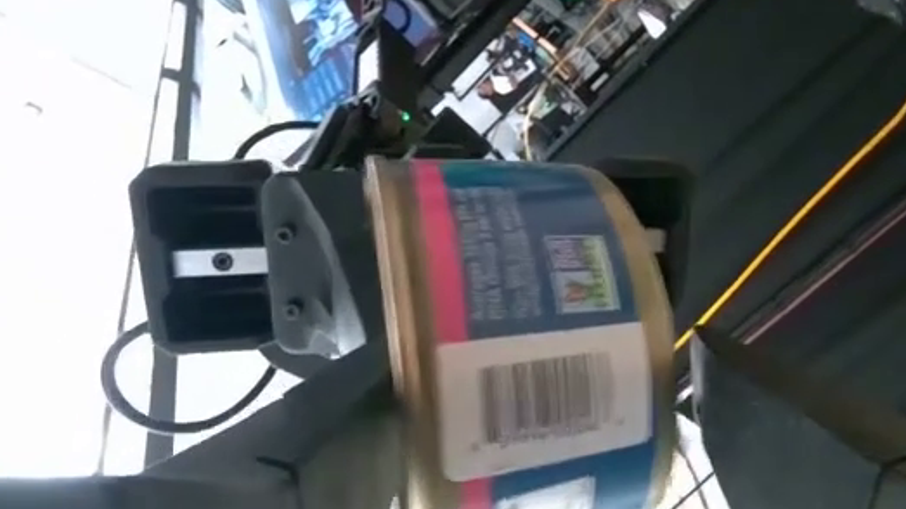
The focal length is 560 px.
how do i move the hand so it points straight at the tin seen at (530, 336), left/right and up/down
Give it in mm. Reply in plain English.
Jog 7mm to the left and 14mm up.
